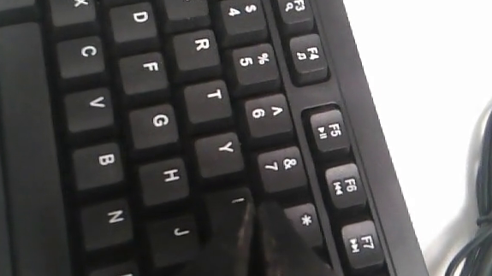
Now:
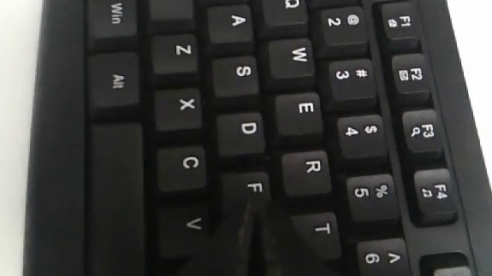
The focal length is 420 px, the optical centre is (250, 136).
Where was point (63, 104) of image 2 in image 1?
out of view
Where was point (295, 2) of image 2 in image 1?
out of view
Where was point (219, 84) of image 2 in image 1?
out of view
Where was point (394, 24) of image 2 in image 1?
out of view
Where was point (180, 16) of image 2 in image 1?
out of view
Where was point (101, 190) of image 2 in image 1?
[8, 83]
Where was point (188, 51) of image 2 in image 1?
out of view
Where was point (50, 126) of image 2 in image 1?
out of view
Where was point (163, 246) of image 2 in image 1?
[71, 123]
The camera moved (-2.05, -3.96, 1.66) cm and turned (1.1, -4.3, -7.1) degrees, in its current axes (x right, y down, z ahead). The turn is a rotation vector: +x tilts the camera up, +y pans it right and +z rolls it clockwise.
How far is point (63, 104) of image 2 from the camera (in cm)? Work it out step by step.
Same point in image 1: out of view, so can't triangulate
Estimated depth: about 13.6 cm
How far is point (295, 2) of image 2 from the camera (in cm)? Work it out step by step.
Same point in image 1: out of view, so can't triangulate
Estimated depth: about 14.5 cm
